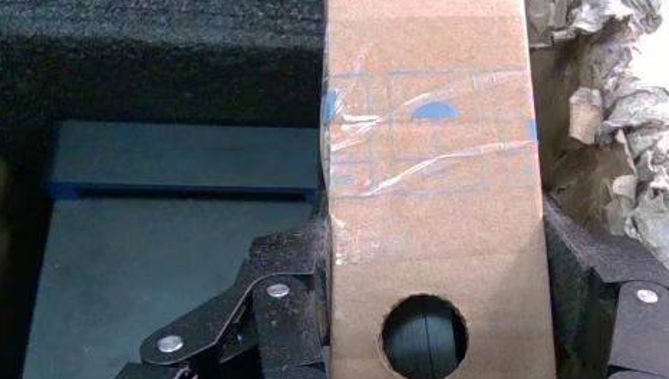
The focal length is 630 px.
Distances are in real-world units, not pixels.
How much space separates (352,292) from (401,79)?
5.4 centimetres

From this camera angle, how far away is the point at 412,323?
14.2cm

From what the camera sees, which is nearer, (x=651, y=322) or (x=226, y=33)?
(x=651, y=322)

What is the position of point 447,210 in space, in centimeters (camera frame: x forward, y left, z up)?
(14.4, -2.7, -0.5)

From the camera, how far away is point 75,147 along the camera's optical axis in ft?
1.243

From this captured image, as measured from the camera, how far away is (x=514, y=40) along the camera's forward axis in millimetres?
156

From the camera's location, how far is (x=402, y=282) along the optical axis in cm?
14.0

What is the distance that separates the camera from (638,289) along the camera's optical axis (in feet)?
0.359

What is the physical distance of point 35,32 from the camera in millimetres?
319

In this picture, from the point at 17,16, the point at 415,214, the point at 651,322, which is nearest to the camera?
the point at 651,322

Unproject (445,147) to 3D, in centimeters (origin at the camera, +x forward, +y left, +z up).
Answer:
(14.9, -2.7, 1.0)

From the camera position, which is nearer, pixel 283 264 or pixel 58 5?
pixel 283 264

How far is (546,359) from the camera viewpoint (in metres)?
0.134

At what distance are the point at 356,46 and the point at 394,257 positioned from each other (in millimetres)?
54

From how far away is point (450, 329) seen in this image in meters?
0.141

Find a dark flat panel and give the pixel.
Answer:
[128,325]

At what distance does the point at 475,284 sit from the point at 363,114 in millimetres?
49
